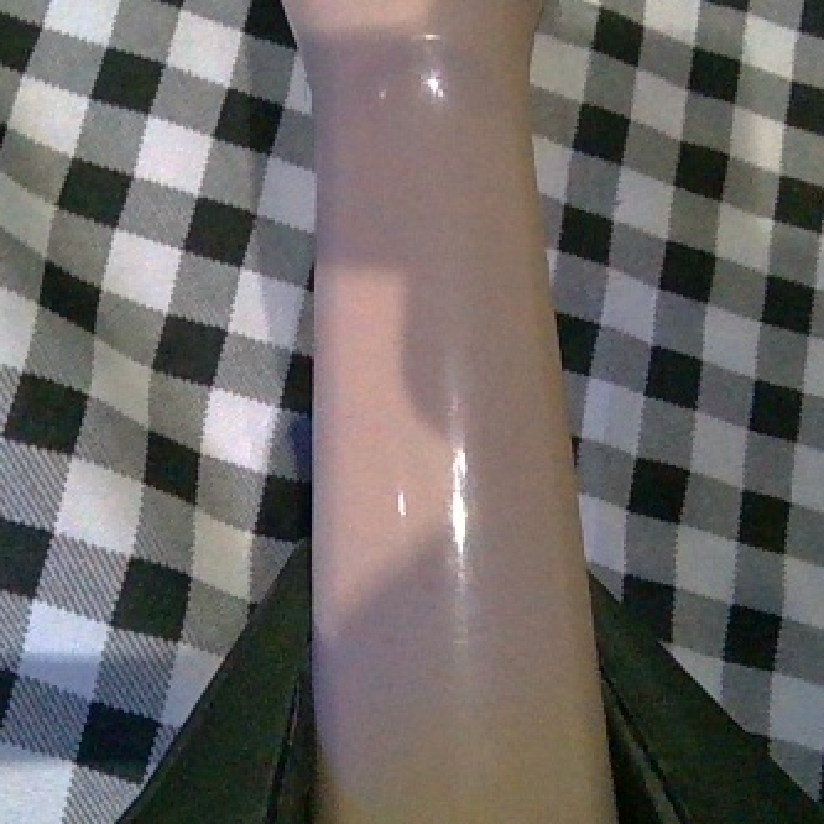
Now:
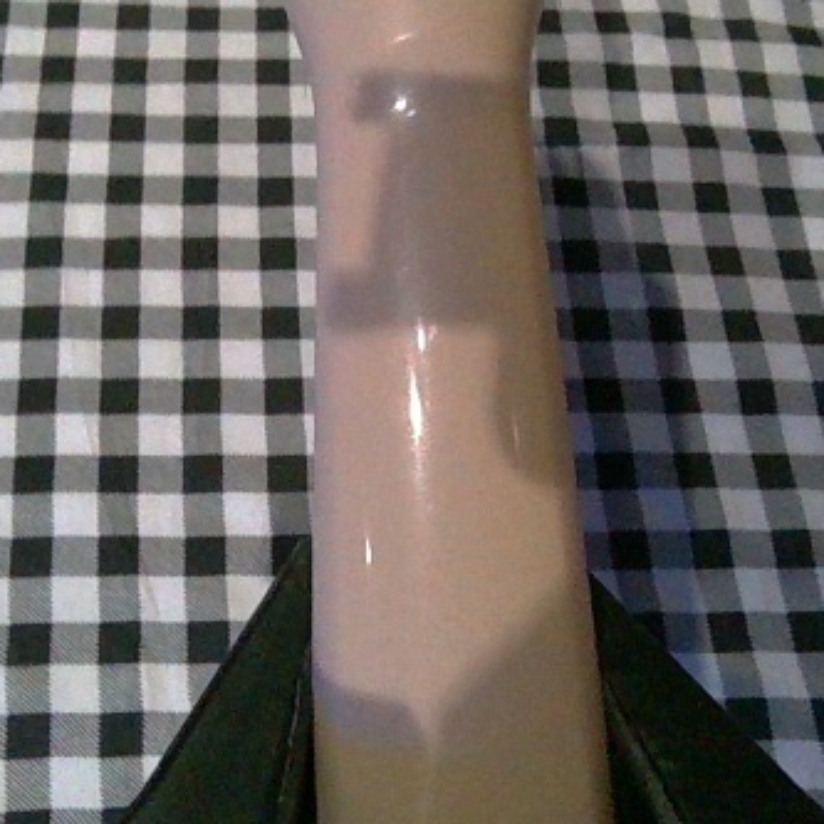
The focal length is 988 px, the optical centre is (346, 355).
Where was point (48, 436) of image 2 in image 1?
[813, 262]
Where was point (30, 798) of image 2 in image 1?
[754, 716]
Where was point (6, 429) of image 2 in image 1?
[764, 234]
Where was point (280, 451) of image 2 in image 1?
out of view
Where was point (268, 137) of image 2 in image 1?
out of view
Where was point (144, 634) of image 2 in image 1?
out of view
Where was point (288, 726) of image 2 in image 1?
on the gripper
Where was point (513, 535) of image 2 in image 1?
moved
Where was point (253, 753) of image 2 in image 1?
on the gripper
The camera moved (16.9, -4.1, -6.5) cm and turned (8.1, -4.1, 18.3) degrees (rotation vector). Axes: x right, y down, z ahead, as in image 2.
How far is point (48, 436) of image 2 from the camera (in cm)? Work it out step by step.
Match in image 1: (813, 262)
Lens distortion: small
Without the rotation = (813, 262) rotated by (-8.1, 4.1, -18.3) degrees = (862, 242)
Parallax in x = 862 - 48 = 814 px
Pixels from centre = 862 - 346 = 516 px
Depth = (focal length * move right - pixels from centre * move ahead) / parallax = (988 * 16.9 - 516 * (-6.5)) / 814 = (16697.2 - (-3354)) / 814 = 20051.2 / 814 = 24.6 cm
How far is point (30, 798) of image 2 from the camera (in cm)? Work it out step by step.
Match in image 1: (754, 716)
Lens distortion: small
Without the rotation = (754, 716) rotated by (-8.1, 4.1, -18.3) degrees = (991, 722)
Parallax in x = 991 - 30 = 961 px
Pixels from centre = 991 - 346 = 645 px
Depth = (focal length * move right - pixels from centre * move ahead) / parallax = (988 * 16.9 - 645 * (-6.5)) / 961 = (16697.2 - (-4192.5)) / 961 = 20889.7 / 961 = 21.7 cm
